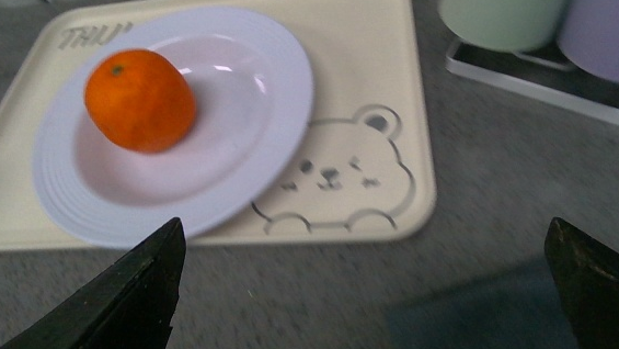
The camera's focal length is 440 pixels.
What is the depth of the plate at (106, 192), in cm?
31.7
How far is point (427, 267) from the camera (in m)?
0.27
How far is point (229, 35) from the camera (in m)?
0.38
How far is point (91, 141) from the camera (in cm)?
33.9
